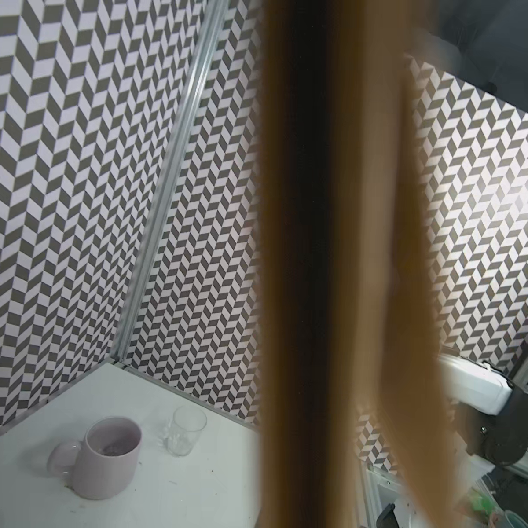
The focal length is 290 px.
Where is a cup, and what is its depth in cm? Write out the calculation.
Location: (96, 460)
Endpoints: (85, 434), (119, 492)
Span in pixels = sqrt((119 - 85)^2 + (492 - 434)^2) = 67 px
True span ≈ 11.0 cm
Depth = focal length * true span / span in pixels = 290 * 11.0 / 67 = 47.6 cm
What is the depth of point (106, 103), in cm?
48.7
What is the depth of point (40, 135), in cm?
40.6
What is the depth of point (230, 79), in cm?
68.3
